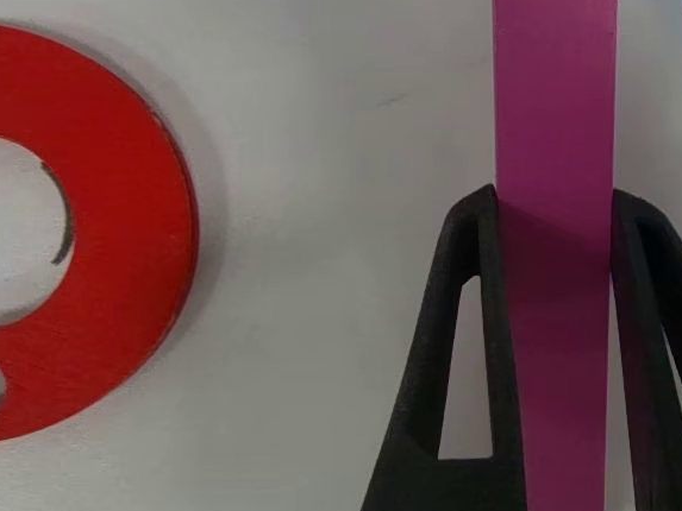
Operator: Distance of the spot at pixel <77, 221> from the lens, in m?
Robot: Approximately 0.140 m
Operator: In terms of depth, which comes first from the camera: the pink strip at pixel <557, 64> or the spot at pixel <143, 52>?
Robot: The pink strip at pixel <557, 64>
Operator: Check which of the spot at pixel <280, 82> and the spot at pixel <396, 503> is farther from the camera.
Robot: The spot at pixel <280, 82>
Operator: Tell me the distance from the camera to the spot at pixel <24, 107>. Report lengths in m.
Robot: Approximately 0.140 m
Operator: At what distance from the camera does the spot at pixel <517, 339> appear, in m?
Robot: Approximately 0.119 m
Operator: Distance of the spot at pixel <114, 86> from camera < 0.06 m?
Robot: No
